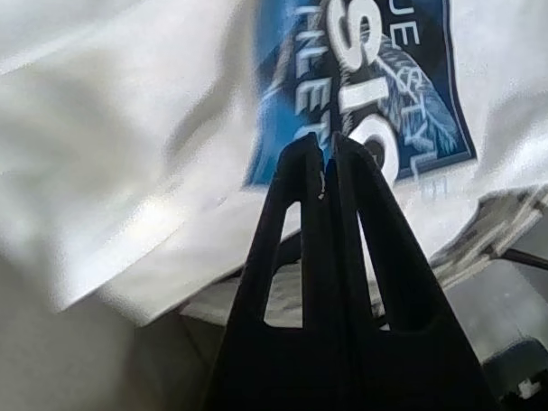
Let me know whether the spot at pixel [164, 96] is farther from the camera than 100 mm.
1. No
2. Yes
2.

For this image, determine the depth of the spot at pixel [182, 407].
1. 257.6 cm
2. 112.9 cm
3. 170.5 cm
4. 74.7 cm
4.

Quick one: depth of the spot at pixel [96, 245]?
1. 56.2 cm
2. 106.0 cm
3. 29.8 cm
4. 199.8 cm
3.

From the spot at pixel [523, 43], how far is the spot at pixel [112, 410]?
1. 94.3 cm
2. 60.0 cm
2.

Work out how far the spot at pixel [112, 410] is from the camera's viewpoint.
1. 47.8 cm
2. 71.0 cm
2.

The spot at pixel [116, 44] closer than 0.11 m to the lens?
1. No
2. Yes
1.

